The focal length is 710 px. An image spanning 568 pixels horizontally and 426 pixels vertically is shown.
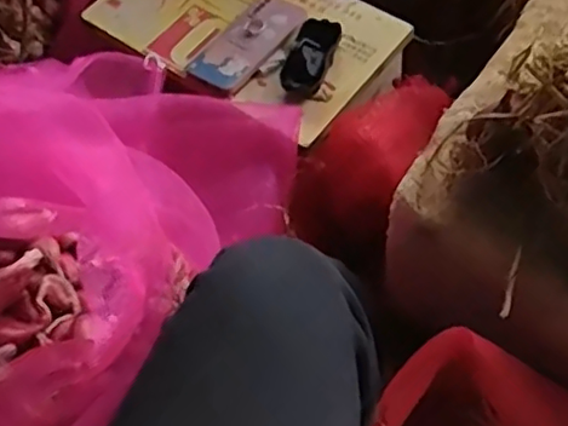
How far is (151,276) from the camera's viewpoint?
1.595 feet

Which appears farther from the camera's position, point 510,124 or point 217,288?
point 510,124

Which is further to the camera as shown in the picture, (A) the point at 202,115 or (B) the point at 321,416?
(A) the point at 202,115

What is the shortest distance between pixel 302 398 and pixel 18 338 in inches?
7.79

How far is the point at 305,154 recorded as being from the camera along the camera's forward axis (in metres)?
0.849

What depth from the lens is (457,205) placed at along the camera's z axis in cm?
62.9

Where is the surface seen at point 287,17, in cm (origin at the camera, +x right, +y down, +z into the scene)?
(0.5, -26.0, 94.0)

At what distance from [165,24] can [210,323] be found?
26.76 inches

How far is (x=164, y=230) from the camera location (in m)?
0.474

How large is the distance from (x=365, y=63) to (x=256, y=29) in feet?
0.497

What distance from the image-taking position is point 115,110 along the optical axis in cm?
79.6

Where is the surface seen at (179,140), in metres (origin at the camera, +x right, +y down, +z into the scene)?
(-0.119, -0.083, 0.819)

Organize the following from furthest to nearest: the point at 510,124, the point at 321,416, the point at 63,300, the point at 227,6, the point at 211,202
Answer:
the point at 227,6 > the point at 211,202 > the point at 510,124 > the point at 63,300 > the point at 321,416

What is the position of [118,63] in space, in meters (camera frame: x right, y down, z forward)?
(-0.197, -0.177, 0.849)

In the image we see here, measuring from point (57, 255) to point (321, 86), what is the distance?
46.6cm

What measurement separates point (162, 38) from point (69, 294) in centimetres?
55.7

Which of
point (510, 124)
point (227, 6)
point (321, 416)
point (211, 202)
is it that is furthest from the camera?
point (227, 6)

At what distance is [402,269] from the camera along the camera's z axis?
733 mm

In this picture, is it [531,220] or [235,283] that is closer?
[235,283]

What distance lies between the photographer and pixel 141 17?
98.7cm

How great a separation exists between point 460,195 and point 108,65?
0.451 metres

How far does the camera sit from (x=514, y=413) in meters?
0.528

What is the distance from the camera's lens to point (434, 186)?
2.155 feet
